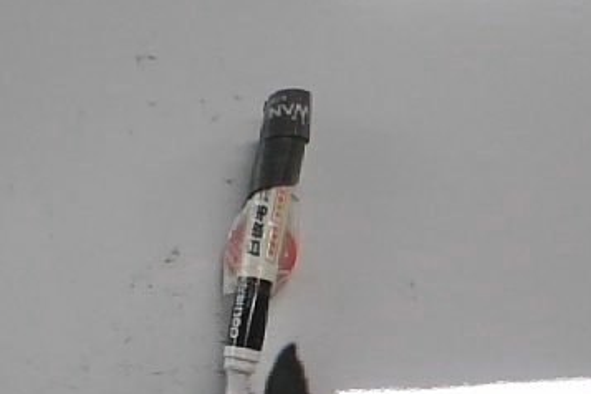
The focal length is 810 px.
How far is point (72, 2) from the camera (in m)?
0.372
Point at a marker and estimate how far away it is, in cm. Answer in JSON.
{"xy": [262, 239], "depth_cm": 31.6}
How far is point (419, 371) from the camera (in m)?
0.334
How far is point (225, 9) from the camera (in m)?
0.371
